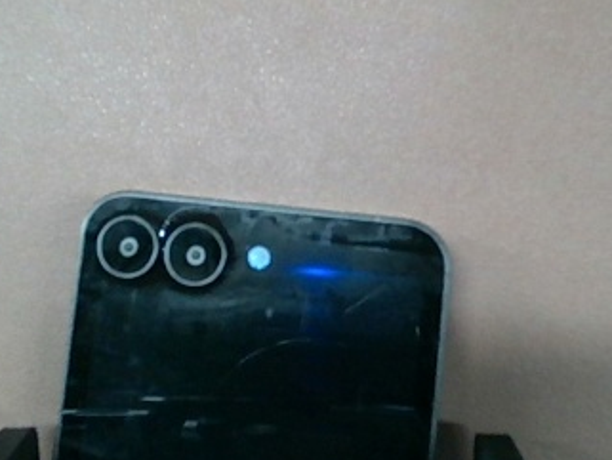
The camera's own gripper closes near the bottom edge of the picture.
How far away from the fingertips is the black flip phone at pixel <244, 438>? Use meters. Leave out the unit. 0.02
